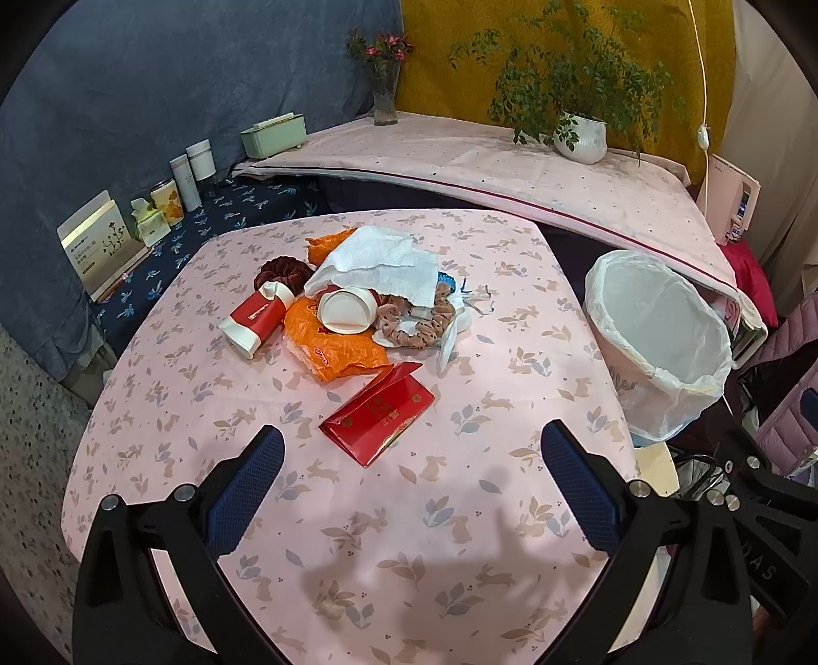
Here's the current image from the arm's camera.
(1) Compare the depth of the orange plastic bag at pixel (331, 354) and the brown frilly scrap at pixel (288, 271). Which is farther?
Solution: brown frilly scrap
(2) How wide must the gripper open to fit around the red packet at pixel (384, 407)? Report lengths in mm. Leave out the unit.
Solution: 51
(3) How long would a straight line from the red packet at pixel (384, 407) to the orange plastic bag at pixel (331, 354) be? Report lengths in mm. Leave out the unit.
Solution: 77
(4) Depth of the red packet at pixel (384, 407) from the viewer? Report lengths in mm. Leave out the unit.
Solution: 269
